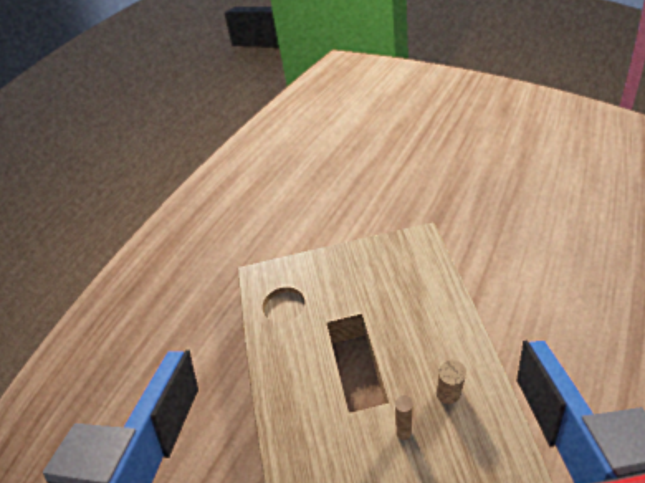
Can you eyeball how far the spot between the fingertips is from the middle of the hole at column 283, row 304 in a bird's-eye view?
Approximately 63 mm.
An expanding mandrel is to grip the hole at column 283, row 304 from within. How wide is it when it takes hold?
Approximately 17 mm.
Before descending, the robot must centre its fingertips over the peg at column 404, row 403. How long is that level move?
Approximately 11 mm.
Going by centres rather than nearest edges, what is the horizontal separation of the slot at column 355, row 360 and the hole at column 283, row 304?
Approximately 39 mm.
